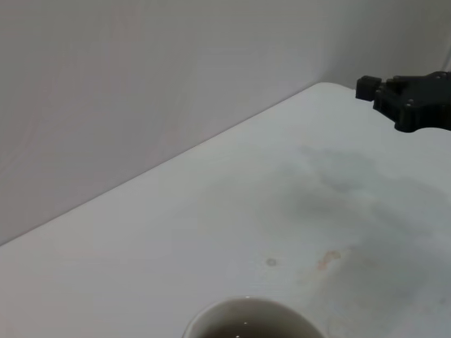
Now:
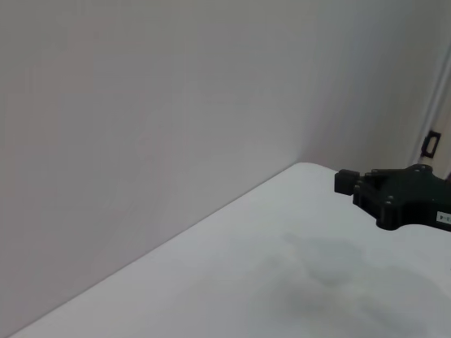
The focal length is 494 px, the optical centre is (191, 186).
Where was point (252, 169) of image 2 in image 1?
[273, 83]
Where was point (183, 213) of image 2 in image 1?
[205, 121]
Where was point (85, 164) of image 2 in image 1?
[115, 60]
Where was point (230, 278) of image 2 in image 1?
[248, 182]
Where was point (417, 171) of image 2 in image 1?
[438, 77]
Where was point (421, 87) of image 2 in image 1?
[448, 13]
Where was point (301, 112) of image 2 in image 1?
[325, 27]
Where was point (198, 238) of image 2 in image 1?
[218, 147]
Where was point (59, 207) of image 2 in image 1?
[90, 101]
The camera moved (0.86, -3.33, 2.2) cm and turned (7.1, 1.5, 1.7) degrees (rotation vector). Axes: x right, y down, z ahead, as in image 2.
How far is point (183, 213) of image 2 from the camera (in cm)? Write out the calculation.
Match in image 1: (205, 121)
Lens distortion: small
Without the rotation = (205, 121) rotated by (-7.1, -1.5, -1.7) degrees = (191, 182)
Parallax in y = 182 - 213 = -31 px
Pixels from centre = 182 - 186 = -4 px
Depth = (focal length * move down - pixels from centre * move ahead) / parallax = (494 * (-3.33) - (-4) * 2.2) / (-31) = (-1645.02 - (-8.8)) / (-31) = -1636.22 / (-31) = 52.8 cm
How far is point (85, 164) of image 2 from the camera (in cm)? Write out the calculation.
Match in image 1: (115, 60)
Lens distortion: small
Without the rotation = (115, 60) rotated by (-7.1, -1.5, -1.7) degrees = (101, 126)
Parallax in y = 126 - 164 = -38 px
Pixels from centre = 126 - 186 = -60 px
Depth = (focal length * move down - pixels from centre * move ahead) / parallax = (494 * (-3.33) - (-60) * 2.2) / (-38) = (-1645.02 - (-132)) / (-38) = -1513.02 / (-38) = 39.8 cm
